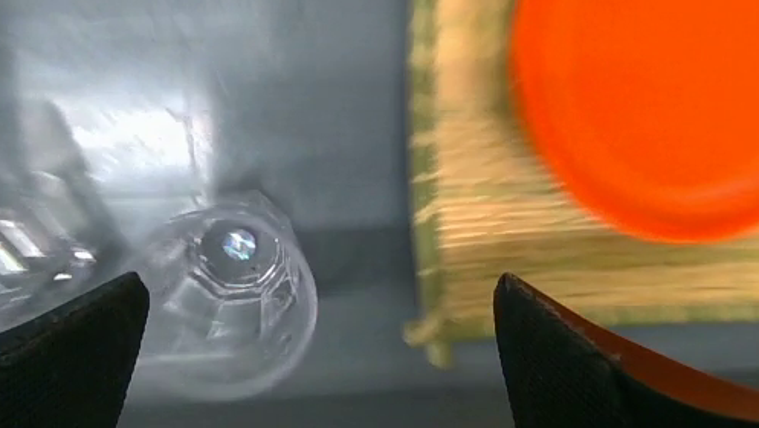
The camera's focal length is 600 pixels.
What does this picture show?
It shows a close view from above of clear glasses on a grey surface beside a woven mat with an orange plate on it, with dark gripper fingers at the bottom.
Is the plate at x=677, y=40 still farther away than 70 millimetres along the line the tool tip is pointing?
Yes
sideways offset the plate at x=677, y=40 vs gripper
140 millimetres to the right
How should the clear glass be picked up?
Grip it gently by its sides and keep it steady, as it may be breakable.
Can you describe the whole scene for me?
A grey, slightly shiny surface holds clear, see-through glasses on the left. On the right lies a straw-coloured woven mat with a greenish border and a bright orange round plate on top. Two dark gripper fingers reach in from the bottom of the view, and the image is somewhat blurry.
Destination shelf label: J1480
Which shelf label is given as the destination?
J1480
